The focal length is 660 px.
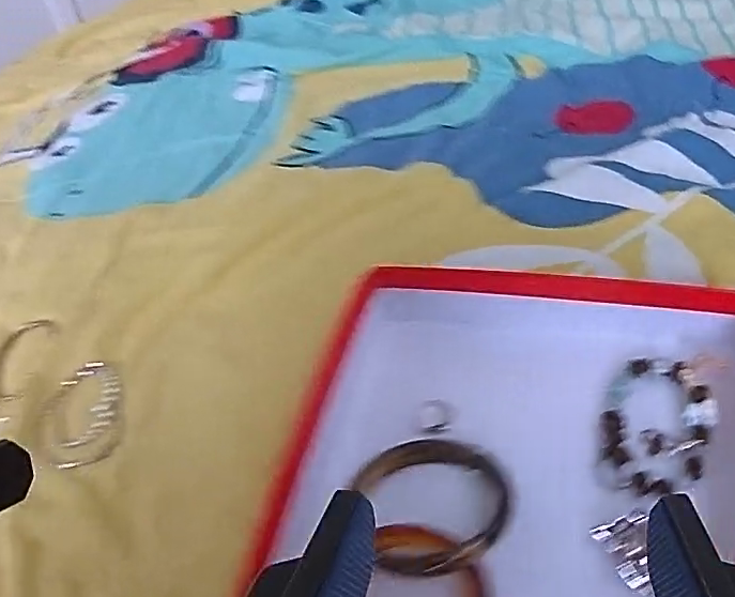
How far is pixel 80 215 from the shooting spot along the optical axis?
1.870 feet

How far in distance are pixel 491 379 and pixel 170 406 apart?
18.9 centimetres

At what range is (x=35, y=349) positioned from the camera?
0.459 meters

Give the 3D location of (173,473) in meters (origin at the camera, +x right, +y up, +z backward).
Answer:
(-0.109, -0.092, -0.342)

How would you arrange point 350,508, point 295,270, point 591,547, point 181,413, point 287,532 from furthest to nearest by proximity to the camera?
1. point 295,270
2. point 181,413
3. point 287,532
4. point 591,547
5. point 350,508

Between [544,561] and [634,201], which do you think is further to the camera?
[634,201]

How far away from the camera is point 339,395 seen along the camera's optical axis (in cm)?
32.5

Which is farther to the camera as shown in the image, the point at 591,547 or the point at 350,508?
the point at 591,547

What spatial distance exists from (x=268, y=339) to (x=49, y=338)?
0.196m

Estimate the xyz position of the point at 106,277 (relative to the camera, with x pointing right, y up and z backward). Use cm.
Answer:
(-20.5, 1.8, -48.7)

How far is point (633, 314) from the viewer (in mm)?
308

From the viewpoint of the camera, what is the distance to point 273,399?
0.358m

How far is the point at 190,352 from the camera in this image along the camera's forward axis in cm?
40.3

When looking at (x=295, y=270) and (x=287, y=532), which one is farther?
(x=295, y=270)

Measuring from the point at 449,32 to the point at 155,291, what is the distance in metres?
0.391

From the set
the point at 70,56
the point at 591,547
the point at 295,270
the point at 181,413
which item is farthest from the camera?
the point at 70,56

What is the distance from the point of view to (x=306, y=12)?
77.3 cm

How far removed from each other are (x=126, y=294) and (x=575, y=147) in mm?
338

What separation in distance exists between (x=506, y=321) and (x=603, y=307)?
53mm

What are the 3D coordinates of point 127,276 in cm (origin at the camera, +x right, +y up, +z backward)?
(-18.3, 1.8, -47.8)

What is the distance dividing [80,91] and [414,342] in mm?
735

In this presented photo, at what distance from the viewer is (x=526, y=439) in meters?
0.297

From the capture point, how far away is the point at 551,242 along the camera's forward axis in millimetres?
377
